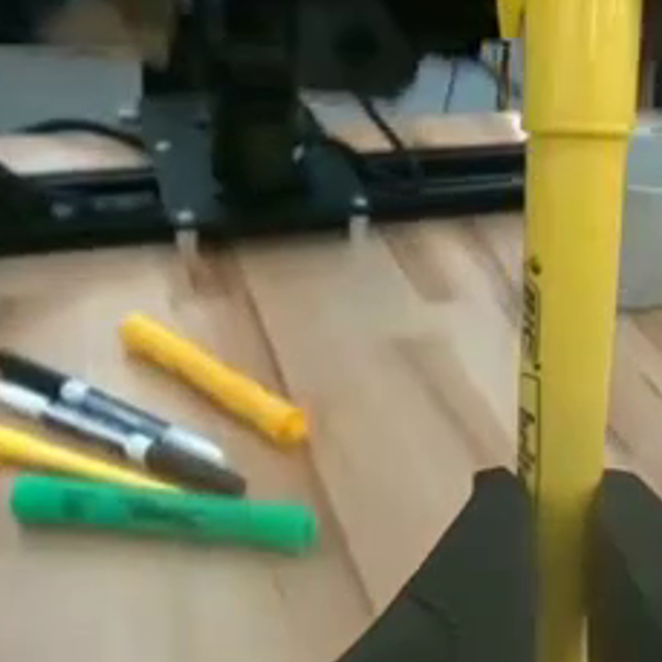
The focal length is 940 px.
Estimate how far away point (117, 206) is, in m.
0.558
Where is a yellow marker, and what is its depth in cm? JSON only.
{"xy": [276, 417], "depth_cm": 42.3}
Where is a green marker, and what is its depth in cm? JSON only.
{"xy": [50, 498], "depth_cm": 36.7}
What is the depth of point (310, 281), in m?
0.548
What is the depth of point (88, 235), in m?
0.552
